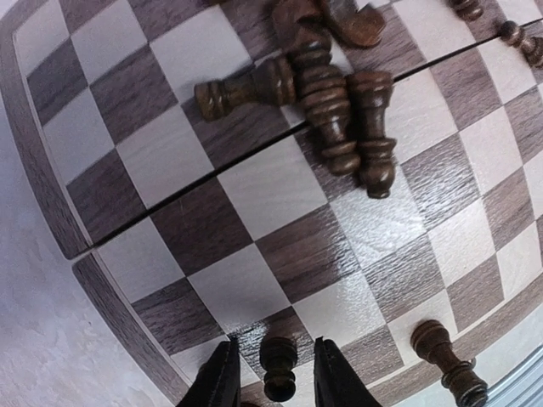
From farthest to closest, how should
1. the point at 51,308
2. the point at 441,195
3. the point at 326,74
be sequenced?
the point at 51,308 > the point at 441,195 > the point at 326,74

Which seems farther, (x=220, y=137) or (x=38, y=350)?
(x=38, y=350)

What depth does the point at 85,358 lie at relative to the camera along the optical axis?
0.150 meters

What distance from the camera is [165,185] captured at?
0.107 m

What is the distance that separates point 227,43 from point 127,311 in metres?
0.116

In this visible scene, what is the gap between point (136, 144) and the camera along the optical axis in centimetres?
10.5

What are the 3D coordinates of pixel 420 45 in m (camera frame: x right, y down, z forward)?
(0.058, -0.062, 0.097)

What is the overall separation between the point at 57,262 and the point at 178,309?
0.089 m

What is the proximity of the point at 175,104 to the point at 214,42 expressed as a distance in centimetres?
2.8

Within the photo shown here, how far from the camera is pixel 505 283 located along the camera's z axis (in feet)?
0.371

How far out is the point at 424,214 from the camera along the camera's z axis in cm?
10.8

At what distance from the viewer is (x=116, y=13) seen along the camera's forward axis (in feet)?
0.317

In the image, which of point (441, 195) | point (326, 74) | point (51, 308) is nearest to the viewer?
point (326, 74)

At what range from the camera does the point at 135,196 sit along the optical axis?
10.7 cm

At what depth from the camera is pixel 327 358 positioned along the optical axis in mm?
79

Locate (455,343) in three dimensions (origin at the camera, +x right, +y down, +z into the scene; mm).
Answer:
(91, 69, 118)

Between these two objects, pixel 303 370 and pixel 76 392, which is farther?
pixel 76 392

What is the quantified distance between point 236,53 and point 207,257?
0.076m

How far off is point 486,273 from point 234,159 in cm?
12.3

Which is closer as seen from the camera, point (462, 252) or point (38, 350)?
point (462, 252)

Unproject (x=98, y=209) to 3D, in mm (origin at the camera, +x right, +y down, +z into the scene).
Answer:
(-70, 2, 108)

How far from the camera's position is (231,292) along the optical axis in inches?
4.44

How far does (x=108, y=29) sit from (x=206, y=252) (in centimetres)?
10.2
